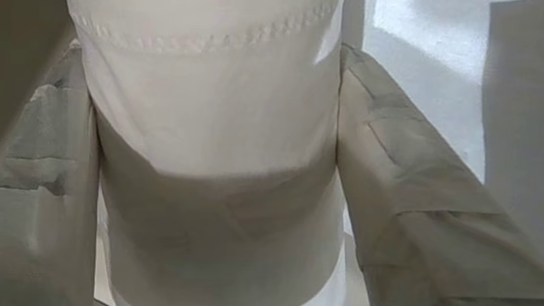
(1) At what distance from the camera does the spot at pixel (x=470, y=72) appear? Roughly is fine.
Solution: 0.15 metres.
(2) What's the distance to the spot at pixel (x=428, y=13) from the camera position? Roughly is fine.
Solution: 0.14 metres.
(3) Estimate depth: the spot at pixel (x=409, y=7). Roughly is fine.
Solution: 0.14 metres.
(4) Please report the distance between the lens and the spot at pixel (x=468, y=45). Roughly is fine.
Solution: 0.15 metres.
